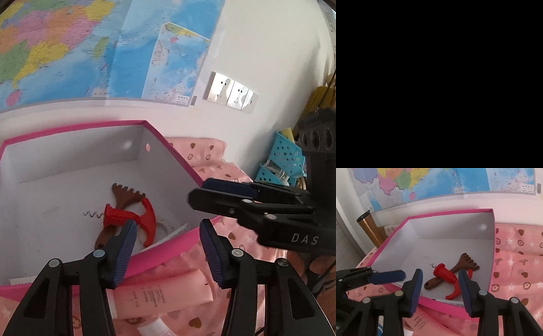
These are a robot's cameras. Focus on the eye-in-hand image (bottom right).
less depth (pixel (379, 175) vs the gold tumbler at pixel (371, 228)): Pixel (379, 175)
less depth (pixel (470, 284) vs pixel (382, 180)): Pixel (470, 284)
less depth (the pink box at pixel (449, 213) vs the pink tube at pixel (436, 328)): The pink tube
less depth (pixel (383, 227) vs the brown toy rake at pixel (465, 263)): The brown toy rake at pixel (465, 263)
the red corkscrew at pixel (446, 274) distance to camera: 0.246 metres
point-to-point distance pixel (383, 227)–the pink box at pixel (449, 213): 0.443 metres
